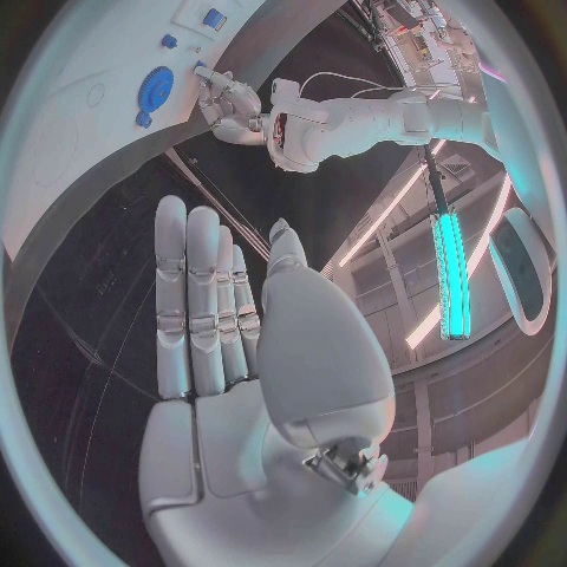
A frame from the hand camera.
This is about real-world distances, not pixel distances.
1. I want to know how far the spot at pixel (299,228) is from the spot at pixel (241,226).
about 0.403 m
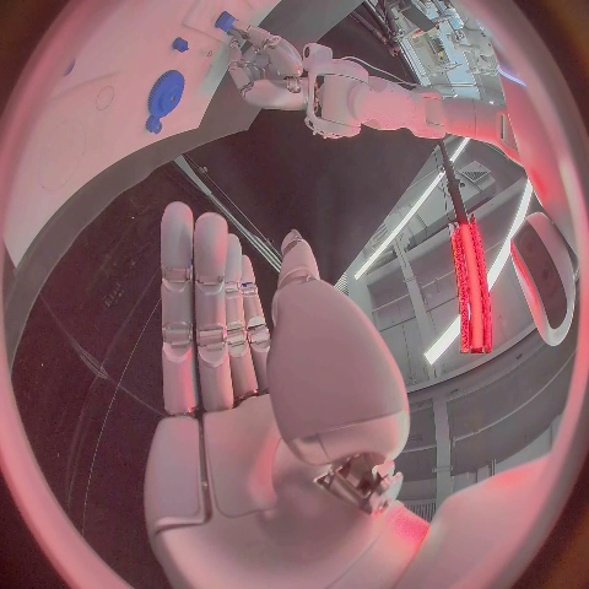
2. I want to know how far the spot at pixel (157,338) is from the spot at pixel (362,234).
about 1.316 m
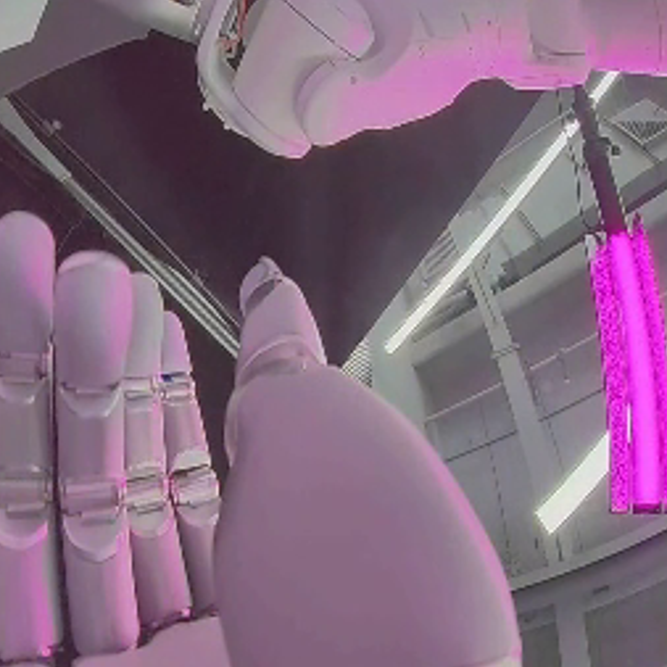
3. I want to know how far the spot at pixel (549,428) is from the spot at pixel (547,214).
about 1.587 m
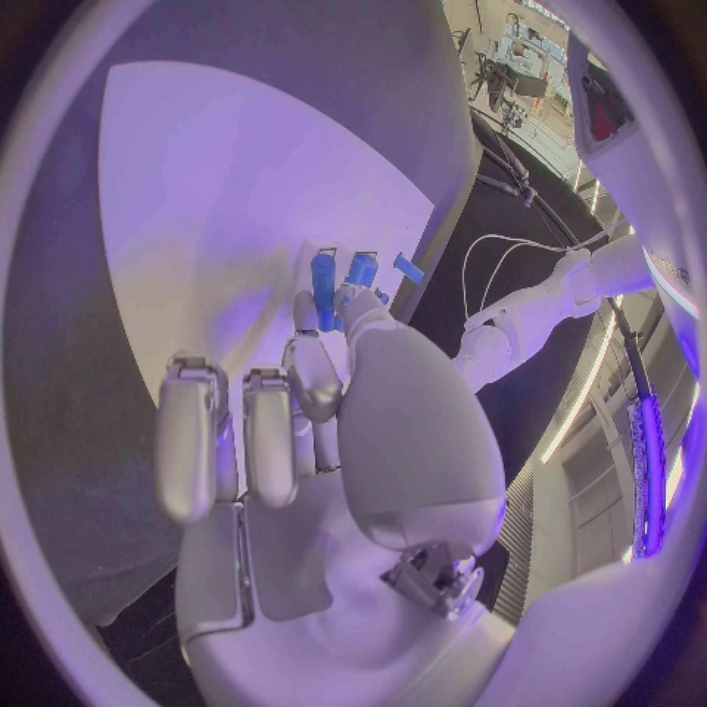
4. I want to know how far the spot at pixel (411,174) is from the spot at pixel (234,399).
about 0.264 m
